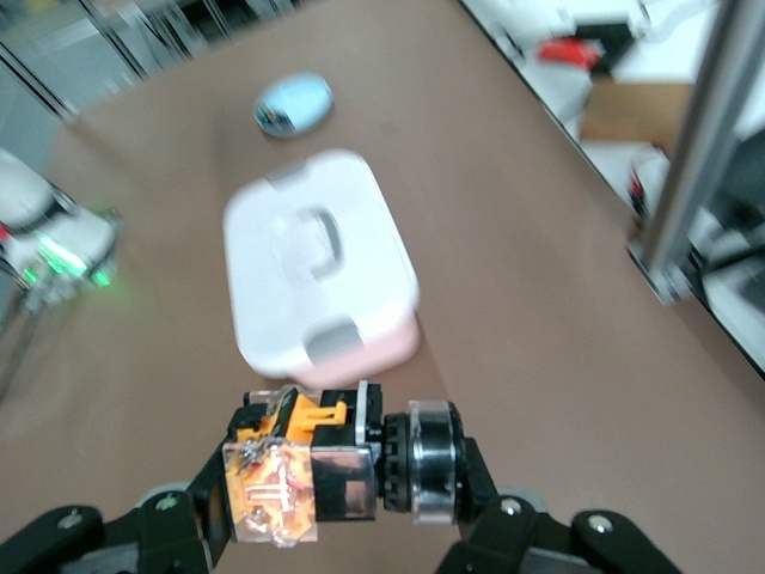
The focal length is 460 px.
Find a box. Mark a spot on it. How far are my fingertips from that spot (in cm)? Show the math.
Where the fingertips would meet: at (354, 457), depth ≈ 16.4 cm
Box: at (325, 292), depth ≈ 57.0 cm
Ahead = object depth - fingertip depth = 57.0 - 16.4 = 40.6 cm
Right of the fingertips ≈ -6.2 cm
Down from the fingertips ≈ -5.6 cm
Total distance = √(ahead² + right² + down²) = √(40.6² + (-6.2)² + (-5.6)²) = 41.5 cm
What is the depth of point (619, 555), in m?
0.094
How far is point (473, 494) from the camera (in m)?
0.120
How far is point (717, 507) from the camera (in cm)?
49.1
